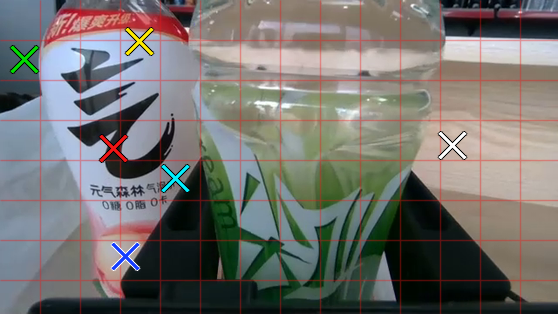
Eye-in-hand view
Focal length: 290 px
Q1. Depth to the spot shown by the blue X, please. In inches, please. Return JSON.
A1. {"result_in": 5.2}

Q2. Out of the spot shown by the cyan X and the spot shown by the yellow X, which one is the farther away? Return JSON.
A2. {"result": "spot shown by the cyan X"}

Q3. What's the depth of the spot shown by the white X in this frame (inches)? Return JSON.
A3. {"result_in": 13.9}

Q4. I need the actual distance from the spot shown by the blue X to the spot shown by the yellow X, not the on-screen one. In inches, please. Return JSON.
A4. {"result_in": 3.8}

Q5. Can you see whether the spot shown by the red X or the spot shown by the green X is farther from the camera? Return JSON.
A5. {"result": "spot shown by the green X"}

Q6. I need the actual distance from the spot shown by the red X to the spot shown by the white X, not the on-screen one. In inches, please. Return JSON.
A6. {"result_in": 14.7}

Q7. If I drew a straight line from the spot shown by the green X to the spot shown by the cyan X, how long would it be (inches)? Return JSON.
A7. {"result_in": 12.7}

